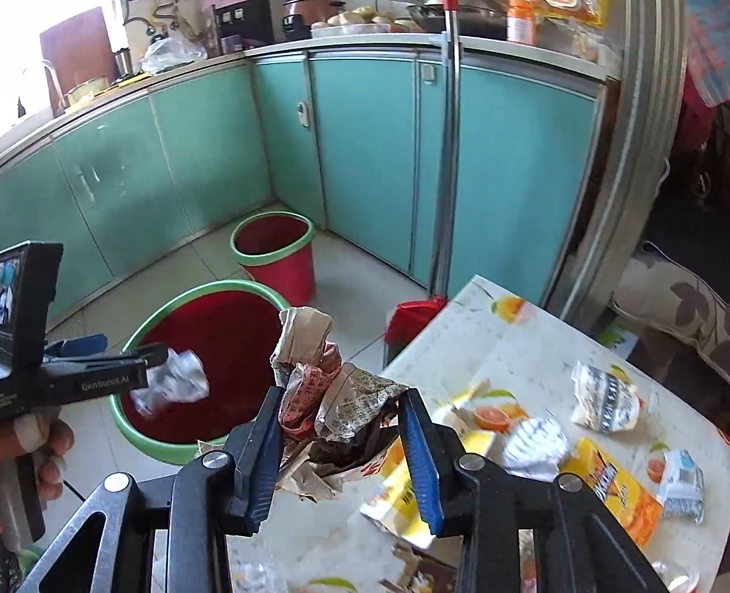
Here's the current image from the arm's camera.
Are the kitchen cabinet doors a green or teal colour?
Yes, they are.
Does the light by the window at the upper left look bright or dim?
Bright, almost washed out.
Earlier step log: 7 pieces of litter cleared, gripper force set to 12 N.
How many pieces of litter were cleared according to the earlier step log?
The log says 7 pieces of litter were cleared.
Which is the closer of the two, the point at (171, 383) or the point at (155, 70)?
The point at (171, 383).
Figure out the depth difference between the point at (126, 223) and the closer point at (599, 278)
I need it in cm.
71.3 cm.
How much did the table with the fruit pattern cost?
The photo can't tell us what the table cost.
